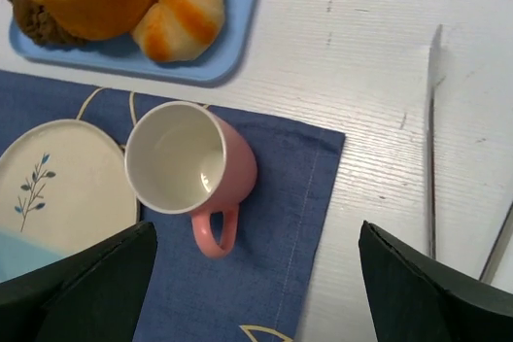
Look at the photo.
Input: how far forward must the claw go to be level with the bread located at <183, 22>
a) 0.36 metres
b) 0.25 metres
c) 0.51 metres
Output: b) 0.25 metres
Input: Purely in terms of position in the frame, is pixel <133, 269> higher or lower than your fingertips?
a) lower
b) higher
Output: a) lower
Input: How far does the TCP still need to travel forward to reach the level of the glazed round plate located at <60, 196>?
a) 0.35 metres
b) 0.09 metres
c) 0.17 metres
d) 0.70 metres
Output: c) 0.17 metres
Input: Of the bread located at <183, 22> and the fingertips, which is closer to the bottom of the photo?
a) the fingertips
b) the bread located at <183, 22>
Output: a) the fingertips
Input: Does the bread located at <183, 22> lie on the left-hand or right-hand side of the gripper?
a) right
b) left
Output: b) left
